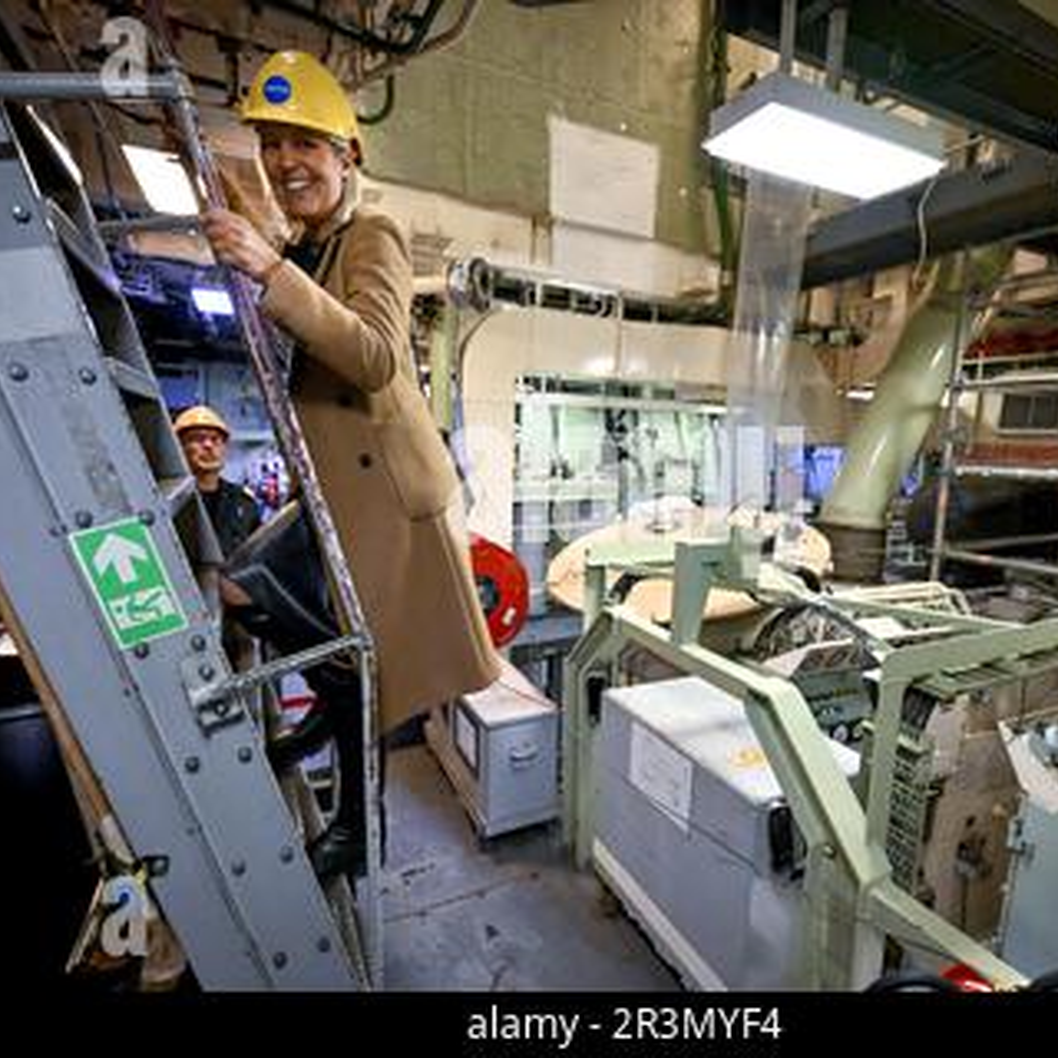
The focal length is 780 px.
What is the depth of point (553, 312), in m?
5.138
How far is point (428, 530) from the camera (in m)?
1.853
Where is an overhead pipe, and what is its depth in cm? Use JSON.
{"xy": [900, 418], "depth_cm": 495.2}
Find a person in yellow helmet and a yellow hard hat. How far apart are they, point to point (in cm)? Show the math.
Person in yellow helmet: pixel (362, 411), depth ≈ 178.6 cm
Yellow hard hat: pixel (299, 97), depth ≈ 172.8 cm
Difference in the image plane ≈ 69.5 cm
Depth difference = 178.6 - 172.8 = 5.8 cm
Total distance = √(difference in the image plane² + depth difference²) = √(69.5² + 5.8²) = 69.7 cm
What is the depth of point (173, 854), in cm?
140.9
